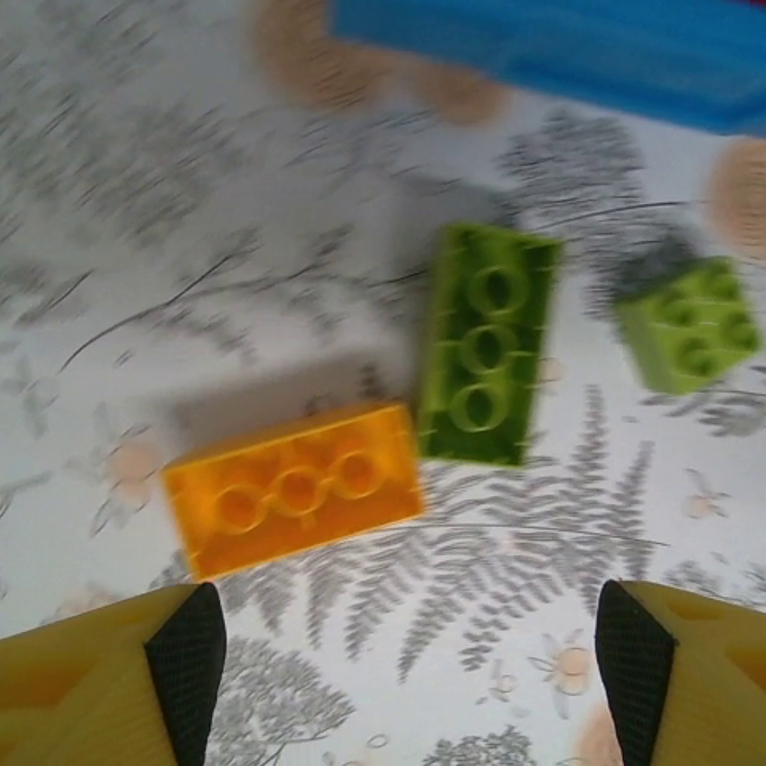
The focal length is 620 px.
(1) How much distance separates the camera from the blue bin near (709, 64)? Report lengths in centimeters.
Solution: 13.9 centimeters
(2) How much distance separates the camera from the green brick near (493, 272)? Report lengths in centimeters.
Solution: 16.7 centimeters
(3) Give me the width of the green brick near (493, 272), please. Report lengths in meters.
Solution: 0.032 meters
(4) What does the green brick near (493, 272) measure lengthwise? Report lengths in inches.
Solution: 2.5 inches
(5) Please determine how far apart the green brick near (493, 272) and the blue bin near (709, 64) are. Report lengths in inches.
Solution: 2.7 inches
